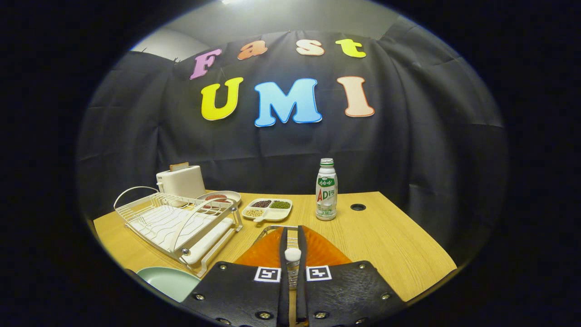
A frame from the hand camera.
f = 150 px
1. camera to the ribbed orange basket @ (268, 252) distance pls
0.093 m
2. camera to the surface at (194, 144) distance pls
0.752 m
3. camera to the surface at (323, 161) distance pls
0.397 m
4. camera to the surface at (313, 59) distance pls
0.650 m
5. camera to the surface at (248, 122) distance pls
0.729 m
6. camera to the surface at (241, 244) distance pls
0.285 m
